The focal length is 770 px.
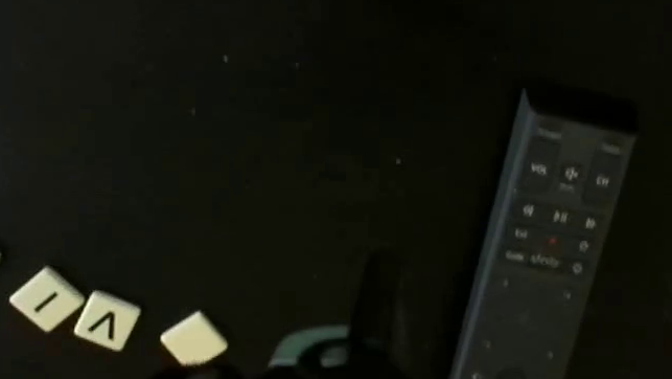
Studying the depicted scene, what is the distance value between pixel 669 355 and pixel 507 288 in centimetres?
9.7

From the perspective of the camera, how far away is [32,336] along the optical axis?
0.324 meters

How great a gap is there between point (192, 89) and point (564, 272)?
0.157 m

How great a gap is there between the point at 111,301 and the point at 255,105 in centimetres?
9.7

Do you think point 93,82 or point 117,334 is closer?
point 93,82

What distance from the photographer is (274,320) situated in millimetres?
323

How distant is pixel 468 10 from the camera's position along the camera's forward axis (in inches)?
10.98

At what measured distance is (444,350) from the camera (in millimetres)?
329

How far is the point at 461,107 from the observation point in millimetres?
291

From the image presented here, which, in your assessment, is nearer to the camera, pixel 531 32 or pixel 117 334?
pixel 531 32

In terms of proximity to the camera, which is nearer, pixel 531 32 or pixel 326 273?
pixel 531 32

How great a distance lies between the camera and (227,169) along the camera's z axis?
11.83 inches

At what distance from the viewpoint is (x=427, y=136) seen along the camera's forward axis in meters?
0.296

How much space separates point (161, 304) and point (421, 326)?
4.12 inches

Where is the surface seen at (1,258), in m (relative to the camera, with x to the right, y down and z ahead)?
(-0.122, 0.026, 0.313)

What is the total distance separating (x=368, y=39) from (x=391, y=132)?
0.120ft

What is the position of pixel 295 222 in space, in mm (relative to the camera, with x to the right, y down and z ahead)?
(-15, 13, 308)

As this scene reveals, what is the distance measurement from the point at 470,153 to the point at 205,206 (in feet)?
0.341

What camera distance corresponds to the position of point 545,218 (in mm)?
288

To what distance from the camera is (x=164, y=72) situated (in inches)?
11.35

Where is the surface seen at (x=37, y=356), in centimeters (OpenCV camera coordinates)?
(-11.5, 6.6, 32.7)
